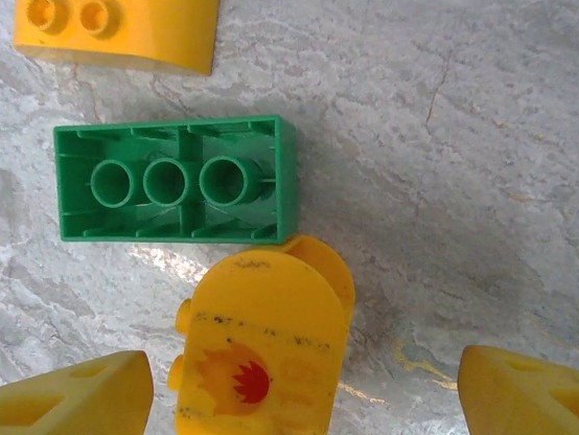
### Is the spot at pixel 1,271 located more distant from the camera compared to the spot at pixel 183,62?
yep

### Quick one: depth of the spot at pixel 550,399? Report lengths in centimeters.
about 6.5 cm

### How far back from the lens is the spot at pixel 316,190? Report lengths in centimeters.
about 12.1 cm

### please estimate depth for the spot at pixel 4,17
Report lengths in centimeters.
about 13.9 cm

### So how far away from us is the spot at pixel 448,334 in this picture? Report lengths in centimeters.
about 11.7 cm

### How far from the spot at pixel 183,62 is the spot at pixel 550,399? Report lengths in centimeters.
about 11.6 cm

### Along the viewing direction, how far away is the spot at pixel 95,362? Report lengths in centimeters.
about 8.6 cm

